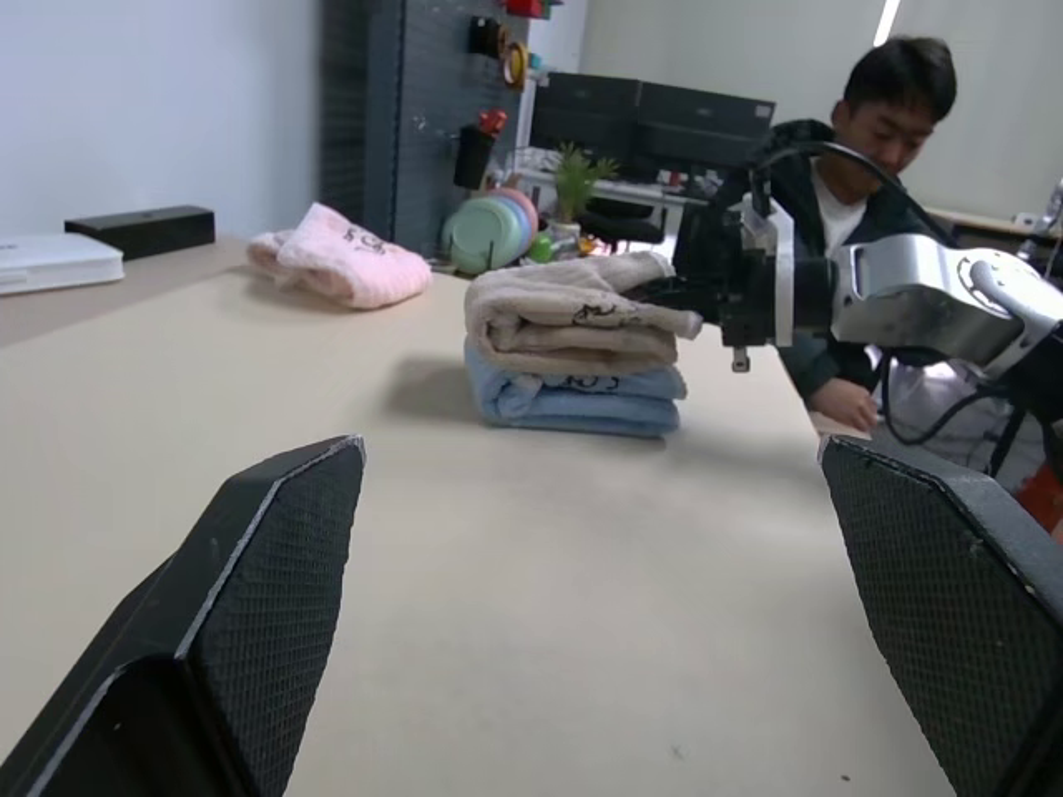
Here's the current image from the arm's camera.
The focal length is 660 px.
the towel @ <555, 316> depth from viewpoint (inches) = 16
the towel @ <555, 316> major axis length (inches) = 5
